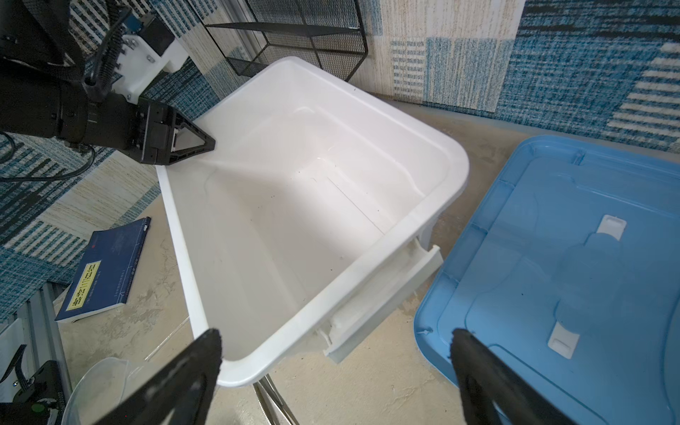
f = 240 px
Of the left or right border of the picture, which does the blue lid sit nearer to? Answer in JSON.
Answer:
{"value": "right"}
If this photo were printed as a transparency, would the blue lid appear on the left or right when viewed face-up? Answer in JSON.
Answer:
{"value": "right"}
